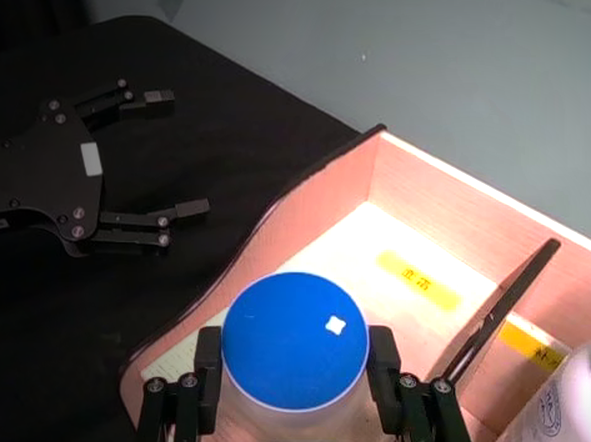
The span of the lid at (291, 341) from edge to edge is 5 centimeters.
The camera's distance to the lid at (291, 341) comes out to 15 centimeters.
